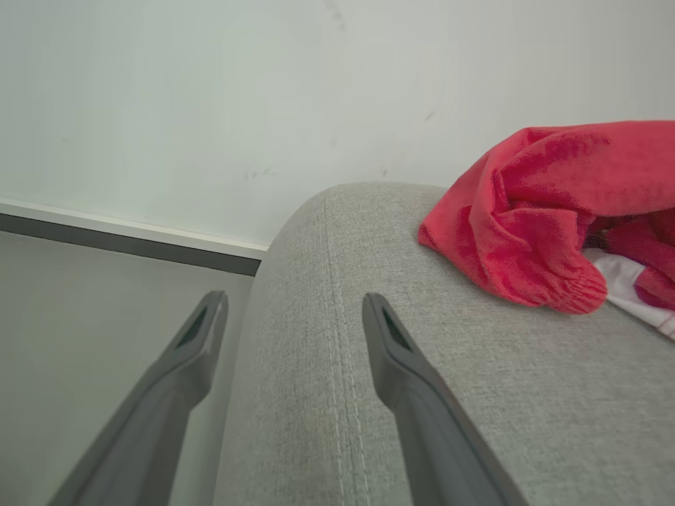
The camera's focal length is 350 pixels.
The vector from the surface at (31, 199) to the surface at (50, 455) has a length of 0.427 m.
Given the surface at (588, 36) and the surface at (261, 351), the farther one from the lens is the surface at (588, 36).
Along the optical axis, the surface at (242, 79) is offset behind the surface at (50, 455) by 0.141 m.
